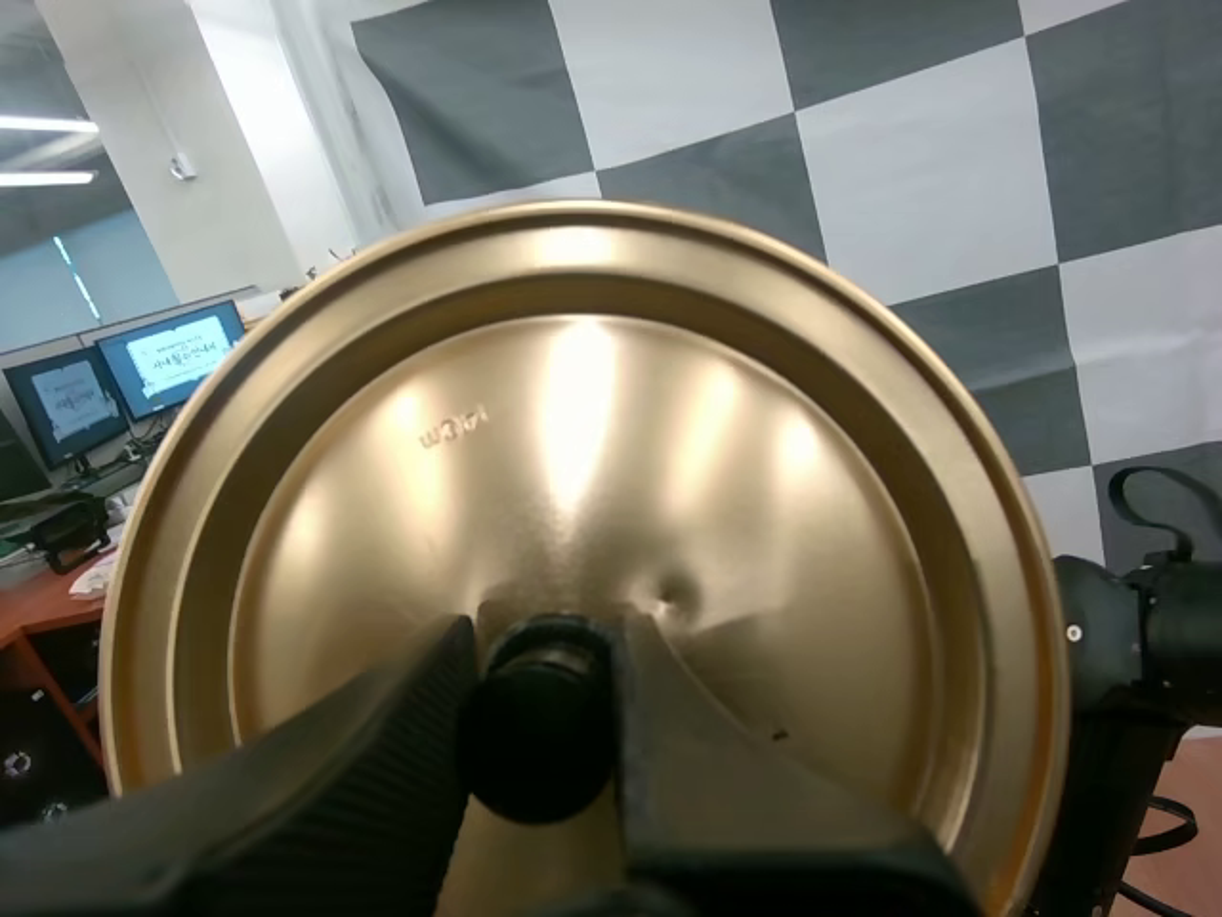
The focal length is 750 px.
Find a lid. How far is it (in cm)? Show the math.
Location: (596, 409)
Edges: (156, 465), (1052, 591)
Span in pixels = √((1052 − 156)² + (591 − 465)²) = 905 px
Actual span ≈ 17.1 cm
Depth = focal length × actual span ÷ span in pixels = 750 × 17.1 ÷ 905 = 14.2 cm
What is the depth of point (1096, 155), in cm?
52.1
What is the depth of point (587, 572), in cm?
14.1
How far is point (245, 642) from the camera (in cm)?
15.0
